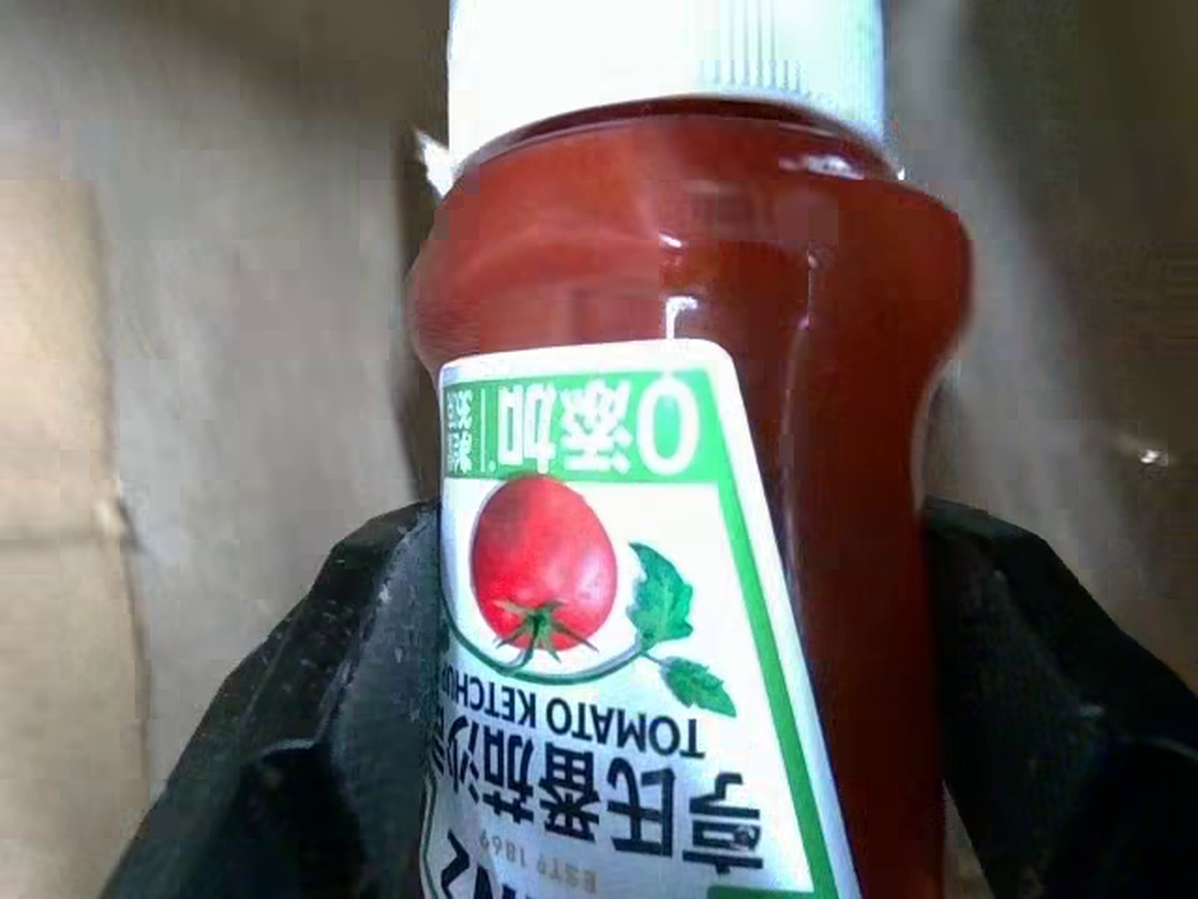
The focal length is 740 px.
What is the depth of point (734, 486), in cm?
6.5
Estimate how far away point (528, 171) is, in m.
0.074
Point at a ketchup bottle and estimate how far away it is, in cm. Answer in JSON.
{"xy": [687, 298], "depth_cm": 6.6}
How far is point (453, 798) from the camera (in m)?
0.078
